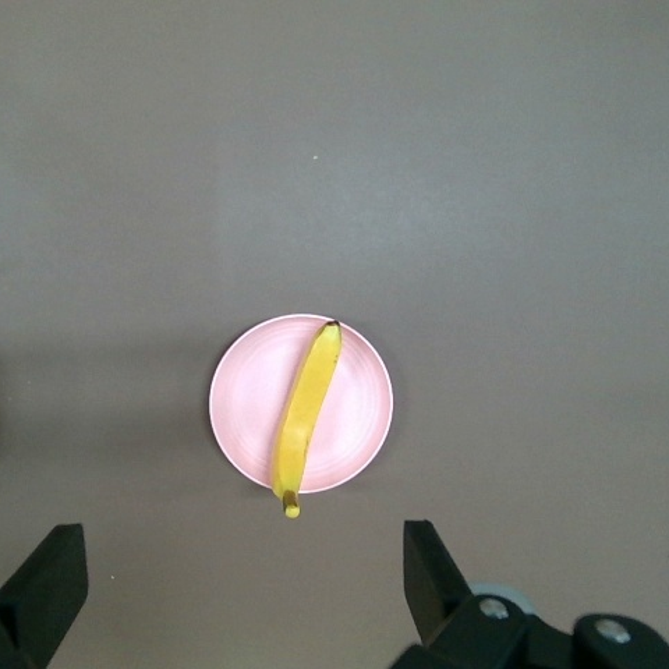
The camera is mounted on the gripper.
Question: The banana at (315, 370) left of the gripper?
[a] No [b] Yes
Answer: [a]

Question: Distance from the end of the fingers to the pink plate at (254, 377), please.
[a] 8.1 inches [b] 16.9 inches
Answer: [b]

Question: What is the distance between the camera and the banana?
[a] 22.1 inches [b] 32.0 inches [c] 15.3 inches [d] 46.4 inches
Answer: [a]

